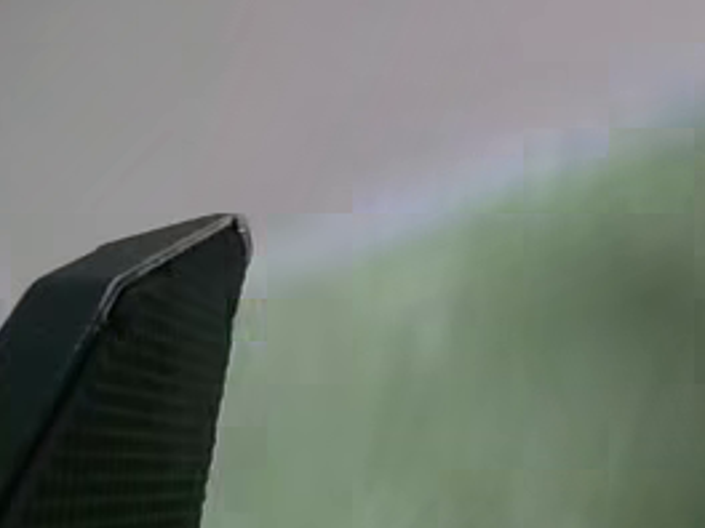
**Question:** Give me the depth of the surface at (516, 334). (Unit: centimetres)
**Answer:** 19.5 centimetres.

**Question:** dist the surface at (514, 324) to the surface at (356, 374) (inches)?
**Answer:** 1.5 inches.

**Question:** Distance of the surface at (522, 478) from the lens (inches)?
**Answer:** 7.0 inches.

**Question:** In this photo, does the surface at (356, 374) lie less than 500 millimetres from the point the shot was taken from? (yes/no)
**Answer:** Yes.

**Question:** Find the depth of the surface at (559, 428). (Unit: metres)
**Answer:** 0.177 metres.

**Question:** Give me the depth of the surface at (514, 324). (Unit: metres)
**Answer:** 0.197 metres.

